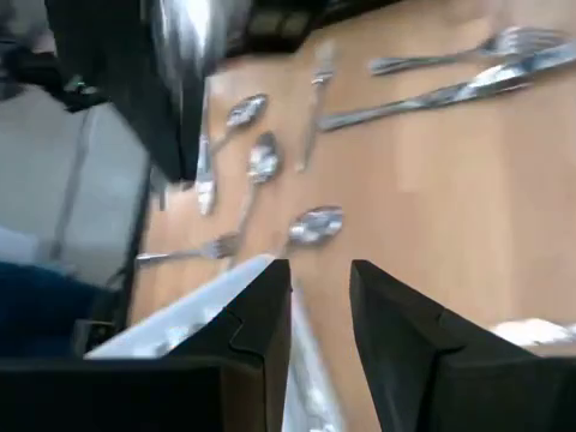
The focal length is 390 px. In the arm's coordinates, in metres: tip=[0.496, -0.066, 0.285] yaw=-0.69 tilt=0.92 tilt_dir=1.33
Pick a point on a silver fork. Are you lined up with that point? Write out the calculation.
Silver fork: at (515, 42)
Where the gripper would land if lowered straight down: (460, 359)
Error right in the image ≈ 0.108 m
Error up in the image ≈ 0.289 m
Image right, in the arm's axes = (cos(yaw), sin(yaw)) = (cos(-0.69), sin(-0.69)) = (0.771, -0.637)
Image up, in the arm's axes = (-sin(yaw), cos(yaw)) = (0.637, 0.771)
Move = error right × image right + error up × image up = 0.108 × (0.771, -0.637) + 0.289 × (0.637, 0.771) = (0.267, 0.154) m
Goal = tip + move = (0.496, -0.066) + (0.267, 0.154) = (0.763, 0.088) m
Length of the move = √(0.267² + 0.154²) = 0.308 m
Lined up (within 0.02 m)? 0.308 ≥ 0.02, so no
